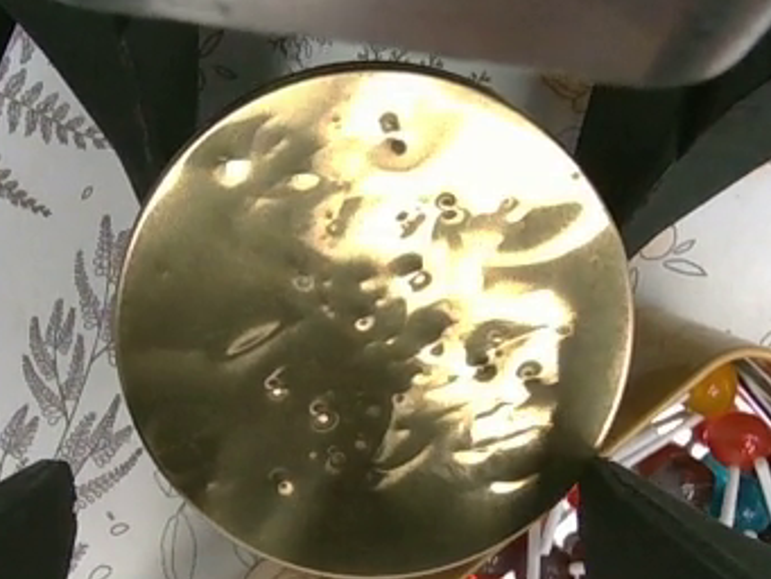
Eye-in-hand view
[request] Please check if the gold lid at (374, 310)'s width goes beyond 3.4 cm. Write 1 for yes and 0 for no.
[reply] 1
